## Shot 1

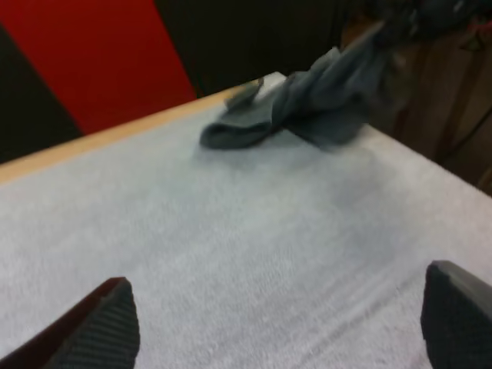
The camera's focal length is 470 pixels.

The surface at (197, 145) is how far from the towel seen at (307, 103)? about 0.193 meters
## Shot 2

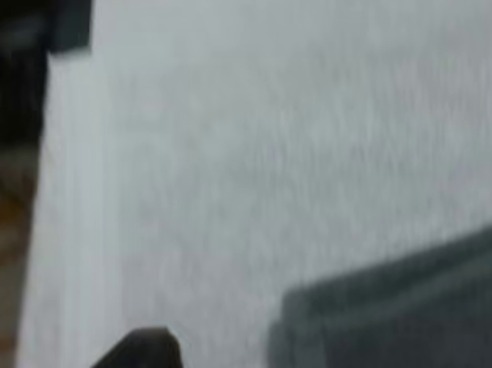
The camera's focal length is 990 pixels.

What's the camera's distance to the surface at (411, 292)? about 0.465 meters
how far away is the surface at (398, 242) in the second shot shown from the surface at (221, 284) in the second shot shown about 0.093 meters
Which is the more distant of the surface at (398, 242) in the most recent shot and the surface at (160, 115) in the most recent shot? the surface at (160, 115) in the most recent shot
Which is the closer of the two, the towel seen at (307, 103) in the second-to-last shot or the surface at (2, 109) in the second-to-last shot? the towel seen at (307, 103) in the second-to-last shot
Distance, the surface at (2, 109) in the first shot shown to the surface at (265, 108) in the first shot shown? about 0.540 meters
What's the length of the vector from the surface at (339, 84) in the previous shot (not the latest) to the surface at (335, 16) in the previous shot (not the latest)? about 0.783 meters
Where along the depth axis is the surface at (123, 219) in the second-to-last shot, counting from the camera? about 0.614 meters
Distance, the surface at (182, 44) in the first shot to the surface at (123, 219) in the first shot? about 0.632 meters
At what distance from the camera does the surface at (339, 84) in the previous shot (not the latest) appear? about 0.704 meters
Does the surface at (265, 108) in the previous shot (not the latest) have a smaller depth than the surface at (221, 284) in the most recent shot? no
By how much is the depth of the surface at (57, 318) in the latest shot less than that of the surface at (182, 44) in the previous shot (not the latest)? 0.582 meters
